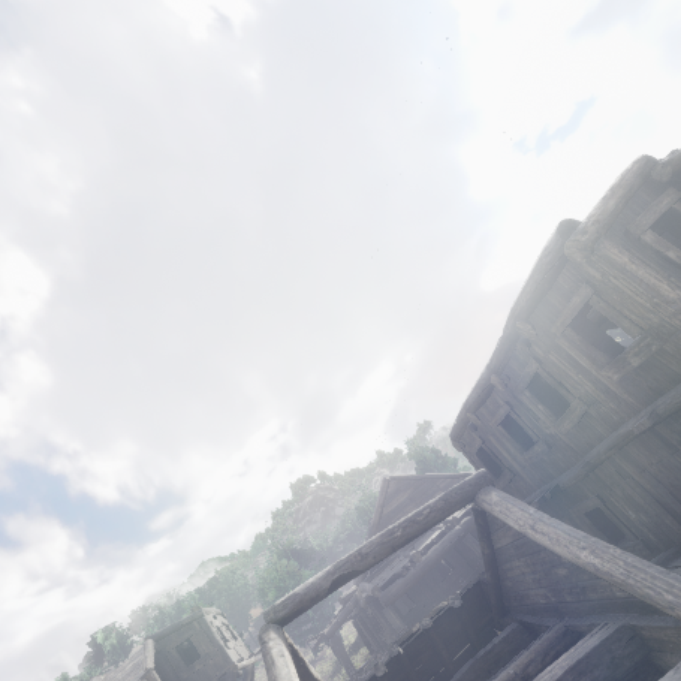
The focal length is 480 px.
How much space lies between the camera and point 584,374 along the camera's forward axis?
8.83 m

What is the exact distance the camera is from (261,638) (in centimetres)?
814

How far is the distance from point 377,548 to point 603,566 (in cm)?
405

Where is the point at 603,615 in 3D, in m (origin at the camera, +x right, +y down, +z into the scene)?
(3.90, 4.10, 6.86)

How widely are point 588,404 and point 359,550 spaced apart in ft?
16.9

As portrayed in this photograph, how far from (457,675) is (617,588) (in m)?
4.98

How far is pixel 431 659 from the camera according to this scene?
11.0 m

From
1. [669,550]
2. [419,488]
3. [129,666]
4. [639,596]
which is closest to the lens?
[639,596]

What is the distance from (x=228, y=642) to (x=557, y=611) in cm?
1788

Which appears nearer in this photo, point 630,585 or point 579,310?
point 630,585

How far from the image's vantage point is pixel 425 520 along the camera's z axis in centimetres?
901

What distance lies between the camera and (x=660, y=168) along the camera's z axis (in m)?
7.84

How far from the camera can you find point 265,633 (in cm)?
815

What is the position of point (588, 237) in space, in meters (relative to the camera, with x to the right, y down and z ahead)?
(3.73, -1.51, 7.41)

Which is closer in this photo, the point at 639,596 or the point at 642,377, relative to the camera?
the point at 639,596

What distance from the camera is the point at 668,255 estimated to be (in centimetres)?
722

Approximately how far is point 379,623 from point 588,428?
16.5 m

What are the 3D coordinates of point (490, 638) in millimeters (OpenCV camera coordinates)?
(3799, 7598, 11667)

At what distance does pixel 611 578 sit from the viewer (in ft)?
19.2

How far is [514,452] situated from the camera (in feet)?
40.6

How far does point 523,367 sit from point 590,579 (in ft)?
14.9

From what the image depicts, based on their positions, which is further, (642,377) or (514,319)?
(514,319)

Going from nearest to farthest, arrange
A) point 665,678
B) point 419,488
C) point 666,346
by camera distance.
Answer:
point 665,678
point 666,346
point 419,488
